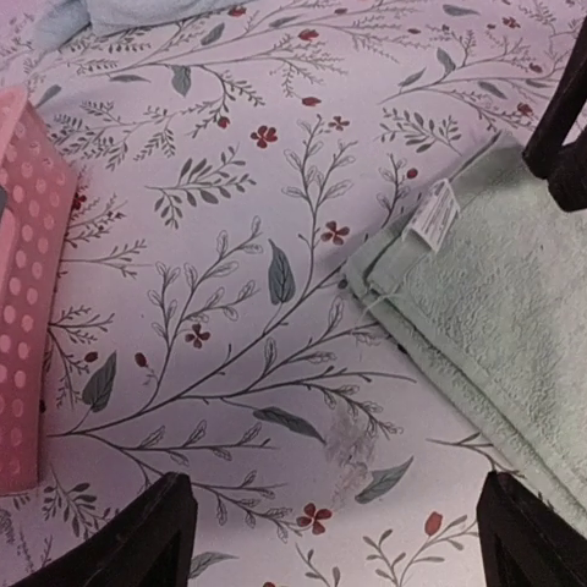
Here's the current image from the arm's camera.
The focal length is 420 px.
If the green towel located at [533, 318] slid sideways at a constant speed, which way, left or right, would get it out of the photo sooner?
A: right B: left
Answer:
A
To centre the light blue towel located at [64, 17], which direction would be counterproductive to pan, left or right?
A: left B: right
Answer:
B
